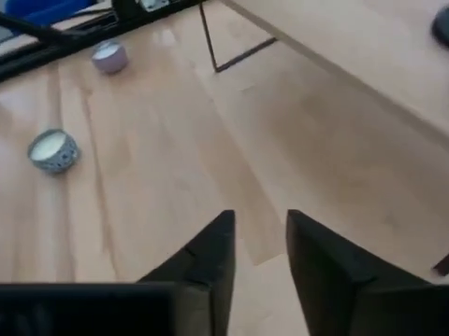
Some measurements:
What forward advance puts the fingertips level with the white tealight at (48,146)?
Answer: I'd say 31.4 cm.
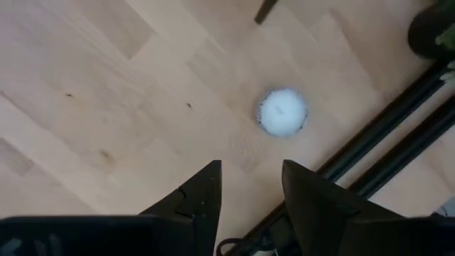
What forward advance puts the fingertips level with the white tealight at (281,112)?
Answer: I'd say 17.2 cm.
